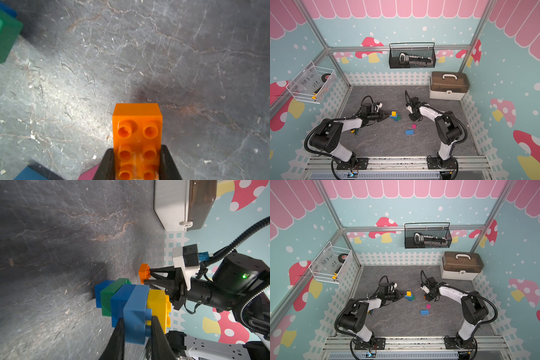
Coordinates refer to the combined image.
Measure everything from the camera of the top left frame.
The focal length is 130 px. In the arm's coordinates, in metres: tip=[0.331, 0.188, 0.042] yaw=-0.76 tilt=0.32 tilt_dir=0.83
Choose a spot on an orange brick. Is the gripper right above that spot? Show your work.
Orange brick: at (136, 125)
Going straight down, the gripper lands at: (134, 159)
Offset right in the picture ≈ 0.001 m
Offset up in the picture ≈ 0.028 m
Picture right, in the arm's axes = (cos(yaw), sin(yaw)) = (cos(-0.76), sin(-0.76)) = (0.725, -0.689)
Picture up, in the arm's axes = (-sin(yaw), cos(yaw)) = (0.689, 0.725)
Move = offset right · picture right + offset up · picture up = 0.001 · (0.725, -0.689) + 0.028 · (0.689, 0.725) = (0.020, 0.020) m
Goal = tip + move = (0.331, 0.188) + (0.020, 0.020) = (0.351, 0.208) m
Distance to move = √(0.020² + 0.020²) = 0.028 m
Lined up (within 0.02 m)? 0.028 ≥ 0.02, so no
